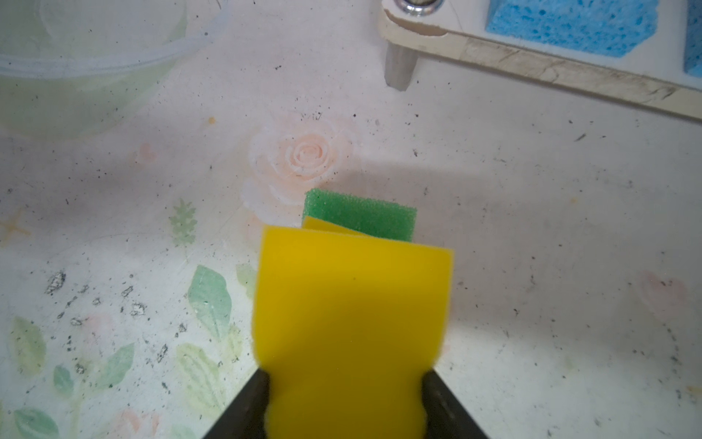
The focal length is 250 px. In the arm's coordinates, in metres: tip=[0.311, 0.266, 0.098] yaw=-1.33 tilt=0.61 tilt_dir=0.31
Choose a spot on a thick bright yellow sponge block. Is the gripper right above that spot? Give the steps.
Thick bright yellow sponge block: at (352, 302)
Spot straight below the gripper: (341, 373)
Gap right in the picture ≈ 0.004 m
Gap up in the picture ≈ 0.026 m
Picture right, in the arm's axes = (cos(yaw), sin(yaw)) = (cos(-1.33), sin(-1.33)) = (0.238, -0.971)
Picture up, in the arm's axes = (-sin(yaw), cos(yaw)) = (0.971, 0.238)
Move = gap right · picture right + gap up · picture up = 0.004 · (0.238, -0.971) + 0.026 · (0.971, 0.238) = (0.026, 0.002) m
Target = tip + move = (0.311, 0.266) + (0.026, 0.002) = (0.337, 0.268) m
Distance to move = √(0.026² + 0.002²) = 0.026 m
Lined up (within 0.02 m)? 0.026 ≥ 0.02, so no
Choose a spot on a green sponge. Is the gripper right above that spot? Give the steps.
Green sponge: at (378, 218)
Spot straight below the gripper: (341, 373)
Gap right in the picture ≈ 0.020 m
Gap up in the picture ≈ 0.064 m
Picture right, in the arm's axes = (cos(yaw), sin(yaw)) = (cos(-1.33), sin(-1.33)) = (0.238, -0.971)
Picture up, in the arm's axes = (-sin(yaw), cos(yaw)) = (0.971, 0.238)
Move = gap right · picture right + gap up · picture up = 0.020 · (0.238, -0.971) + 0.064 · (0.971, 0.238) = (0.067, -0.004) m
Target = tip + move = (0.311, 0.266) + (0.067, -0.004) = (0.378, 0.262) m
Distance to move = √(0.067² + (-0.004)²) = 0.067 m
Lined up (within 0.02 m)? 0.067 ≥ 0.02, so no
